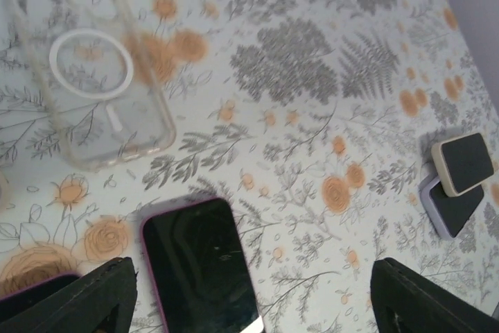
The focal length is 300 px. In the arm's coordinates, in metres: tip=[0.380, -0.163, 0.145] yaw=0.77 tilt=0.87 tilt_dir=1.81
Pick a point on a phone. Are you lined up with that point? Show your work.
Phone: pixel (203, 287)
Spot straight below the gripper: (157, 263)
Gap right in the picture ≈ 0.035 m
Gap up in the picture ≈ -0.017 m
Picture right, in the arm's axes = (cos(yaw), sin(yaw)) = (cos(0.77), sin(0.77)) = (0.718, 0.696)
Picture up, in the arm's axes = (-sin(yaw), cos(yaw)) = (-0.696, 0.718)
Move = gap right × picture right + gap up × picture up = 0.035 × (0.718, 0.696) + (-0.017) × (-0.696, 0.718) = (0.037, 0.012) m
New position = tip + move = (0.380, -0.163) + (0.037, 0.012) = (0.417, -0.151) m
Length of the move = √(0.037² + 0.012²) = 0.039 m
Lined up (within 0.02 m)? 0.039 ≥ 0.02, so no
